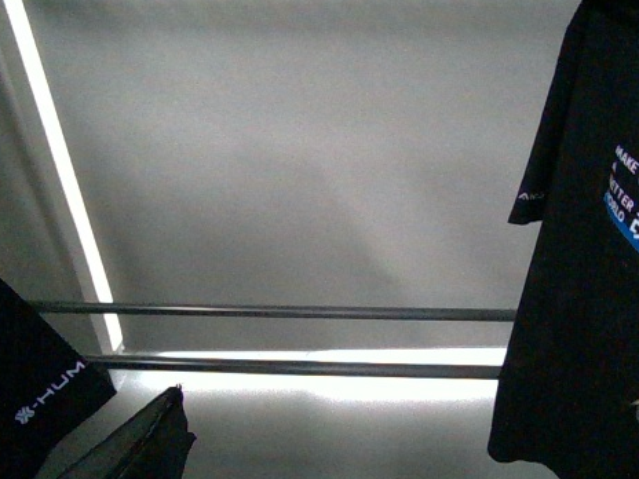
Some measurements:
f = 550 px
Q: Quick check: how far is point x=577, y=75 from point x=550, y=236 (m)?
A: Just about 0.196 m.
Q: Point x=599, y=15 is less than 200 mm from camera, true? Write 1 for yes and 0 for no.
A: 0
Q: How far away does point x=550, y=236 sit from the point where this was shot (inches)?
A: Estimated at 27.1 in.
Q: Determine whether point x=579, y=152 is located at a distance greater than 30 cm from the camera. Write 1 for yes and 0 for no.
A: 1
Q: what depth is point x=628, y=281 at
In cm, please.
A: I'd estimate 59.7 cm.
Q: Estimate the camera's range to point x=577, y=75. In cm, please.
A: 63.1 cm.
